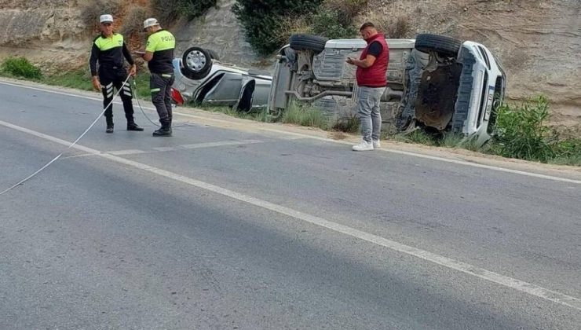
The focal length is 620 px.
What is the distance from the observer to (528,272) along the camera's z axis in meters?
4.18

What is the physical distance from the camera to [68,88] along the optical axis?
21.5m

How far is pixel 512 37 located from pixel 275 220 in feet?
38.6

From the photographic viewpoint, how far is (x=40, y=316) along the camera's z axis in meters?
3.54

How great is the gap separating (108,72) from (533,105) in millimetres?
8338

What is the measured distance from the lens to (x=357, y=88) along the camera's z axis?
1068 centimetres

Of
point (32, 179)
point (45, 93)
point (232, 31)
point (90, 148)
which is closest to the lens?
point (32, 179)

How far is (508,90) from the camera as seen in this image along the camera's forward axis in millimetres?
14242

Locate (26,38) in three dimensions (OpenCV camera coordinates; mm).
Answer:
(-12954, -6178, 30531)

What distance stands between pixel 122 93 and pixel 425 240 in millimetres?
6672

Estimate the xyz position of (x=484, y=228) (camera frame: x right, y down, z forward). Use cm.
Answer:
(160, 52, 512)

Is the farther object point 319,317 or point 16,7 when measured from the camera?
point 16,7

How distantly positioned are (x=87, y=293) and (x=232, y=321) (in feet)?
3.28

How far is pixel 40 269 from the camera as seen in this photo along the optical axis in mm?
4207

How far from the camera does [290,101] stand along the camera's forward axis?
11867mm

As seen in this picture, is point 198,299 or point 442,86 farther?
point 442,86

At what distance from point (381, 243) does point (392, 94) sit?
598 centimetres

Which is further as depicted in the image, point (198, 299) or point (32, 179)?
point (32, 179)

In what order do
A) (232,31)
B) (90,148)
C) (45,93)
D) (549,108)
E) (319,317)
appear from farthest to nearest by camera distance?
(232,31) → (45,93) → (549,108) → (90,148) → (319,317)

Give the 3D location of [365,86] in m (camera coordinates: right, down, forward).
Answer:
(1.03, -1.08, 8.59)

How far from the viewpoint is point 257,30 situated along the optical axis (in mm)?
20312

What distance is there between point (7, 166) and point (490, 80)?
6891 mm

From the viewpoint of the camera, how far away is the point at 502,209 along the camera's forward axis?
225 inches
